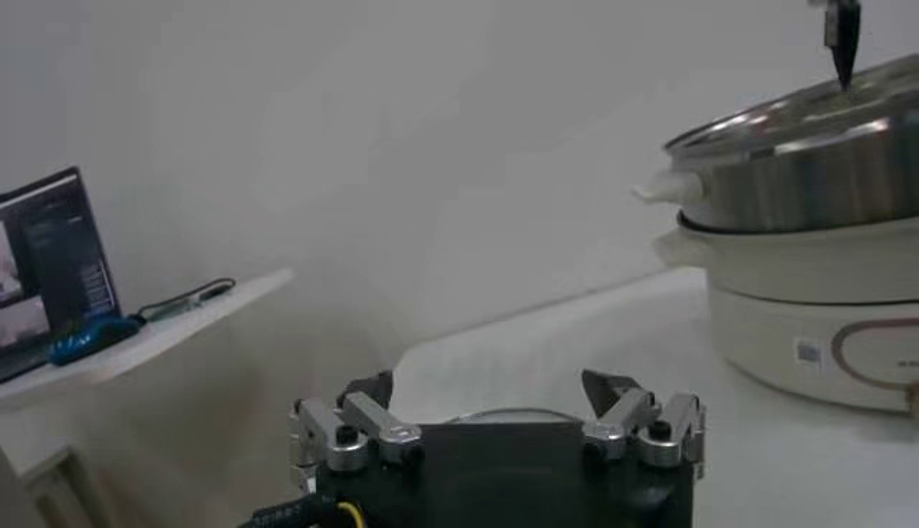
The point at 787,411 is 0.0 inches above the table.
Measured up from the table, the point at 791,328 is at 2.8 inches.
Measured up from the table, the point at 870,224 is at 5.8 inches.
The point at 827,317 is 3.2 inches above the table.
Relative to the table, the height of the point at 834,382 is 1.2 inches.
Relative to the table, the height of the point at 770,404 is 0.0 inches.
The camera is 10.3 inches above the table.
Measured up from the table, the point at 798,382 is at 1.0 inches.
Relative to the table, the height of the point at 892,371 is 1.8 inches.
